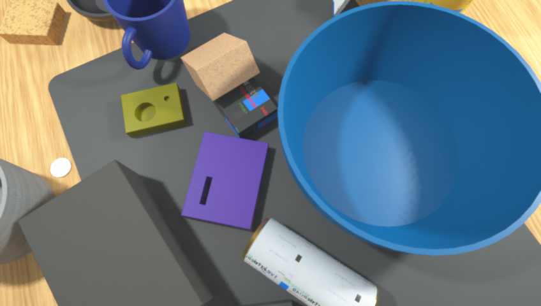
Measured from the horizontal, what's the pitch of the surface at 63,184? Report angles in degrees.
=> 0°
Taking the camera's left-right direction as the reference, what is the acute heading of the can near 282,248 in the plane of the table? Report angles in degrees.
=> 33°
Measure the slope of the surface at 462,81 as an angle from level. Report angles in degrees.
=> 72°
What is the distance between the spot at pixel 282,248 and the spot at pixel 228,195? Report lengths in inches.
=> 3.6 inches
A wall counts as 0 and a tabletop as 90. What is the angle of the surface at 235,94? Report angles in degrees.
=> 90°
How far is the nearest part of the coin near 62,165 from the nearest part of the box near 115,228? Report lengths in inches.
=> 2.0 inches
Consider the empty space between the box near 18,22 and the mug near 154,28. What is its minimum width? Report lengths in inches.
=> 4.3 inches
